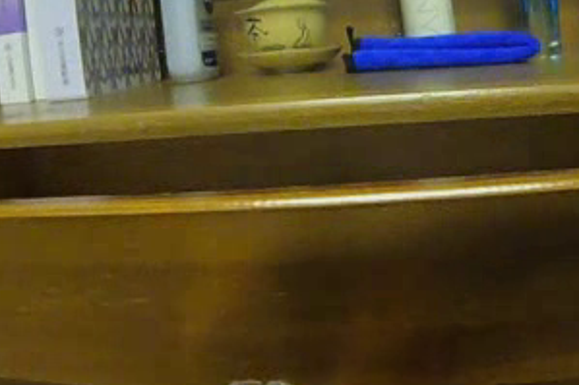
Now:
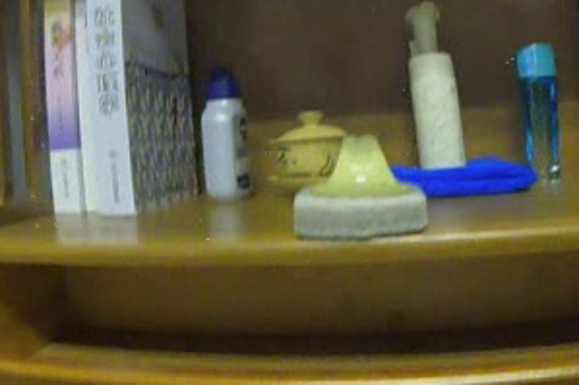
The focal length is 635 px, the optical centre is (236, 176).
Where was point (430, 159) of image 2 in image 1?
[418, 29]
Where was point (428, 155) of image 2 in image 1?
[415, 25]
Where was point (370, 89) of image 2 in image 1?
out of view
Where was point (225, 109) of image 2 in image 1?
out of view
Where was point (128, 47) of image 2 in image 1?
out of view
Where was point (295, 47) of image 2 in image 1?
out of view
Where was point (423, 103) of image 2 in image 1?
out of view
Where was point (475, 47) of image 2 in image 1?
out of view
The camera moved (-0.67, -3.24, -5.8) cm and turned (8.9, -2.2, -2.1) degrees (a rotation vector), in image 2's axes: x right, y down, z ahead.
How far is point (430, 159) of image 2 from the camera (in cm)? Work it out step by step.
Same point in image 1: (418, 29)
Lens distortion: too large to triangulate
Depth ≈ 57.2 cm
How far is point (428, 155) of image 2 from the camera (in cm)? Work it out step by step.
Same point in image 1: (415, 25)
Lens distortion: too large to triangulate
Depth ≈ 57.5 cm
